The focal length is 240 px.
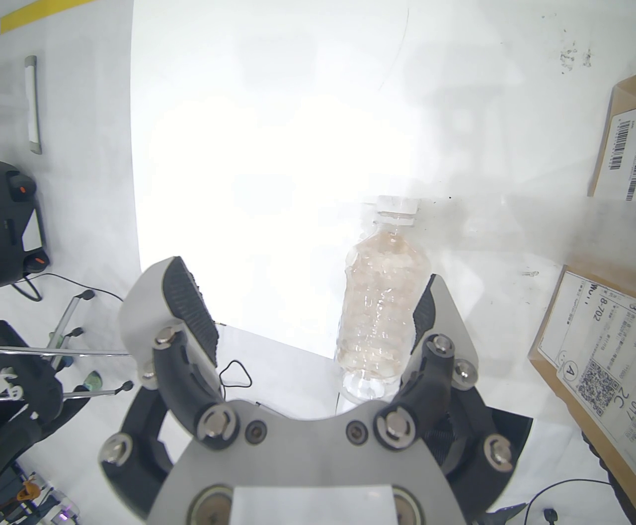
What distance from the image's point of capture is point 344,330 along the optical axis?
20.3 centimetres

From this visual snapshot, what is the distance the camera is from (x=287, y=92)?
0.676ft

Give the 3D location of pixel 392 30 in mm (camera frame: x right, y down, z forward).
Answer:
(64, -181, 172)

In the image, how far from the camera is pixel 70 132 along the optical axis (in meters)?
1.050

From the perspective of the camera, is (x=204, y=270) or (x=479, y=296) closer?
(x=479, y=296)

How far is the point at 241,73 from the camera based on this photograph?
212 mm

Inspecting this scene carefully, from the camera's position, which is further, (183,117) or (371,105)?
(183,117)

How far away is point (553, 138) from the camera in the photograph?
0.161 meters

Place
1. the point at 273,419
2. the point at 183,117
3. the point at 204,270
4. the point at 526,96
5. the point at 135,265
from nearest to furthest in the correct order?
the point at 273,419, the point at 526,96, the point at 183,117, the point at 204,270, the point at 135,265

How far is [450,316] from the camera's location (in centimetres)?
9.9

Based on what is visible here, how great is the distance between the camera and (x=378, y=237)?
188mm

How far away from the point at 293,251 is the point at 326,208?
0.056 metres

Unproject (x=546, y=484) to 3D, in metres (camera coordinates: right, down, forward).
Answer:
(0.639, 0.595, 0.543)

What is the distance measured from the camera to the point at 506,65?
0.157 m

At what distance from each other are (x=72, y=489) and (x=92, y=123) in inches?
148.32

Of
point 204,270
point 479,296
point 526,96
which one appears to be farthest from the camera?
point 204,270

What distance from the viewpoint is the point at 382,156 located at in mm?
200

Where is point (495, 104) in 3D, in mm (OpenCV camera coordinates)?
(139, -120, 167)

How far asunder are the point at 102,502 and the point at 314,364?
119.85 inches

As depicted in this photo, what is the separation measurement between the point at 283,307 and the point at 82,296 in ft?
5.454

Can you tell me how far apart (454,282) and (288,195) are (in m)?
0.175

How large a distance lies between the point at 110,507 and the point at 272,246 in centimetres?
359.3
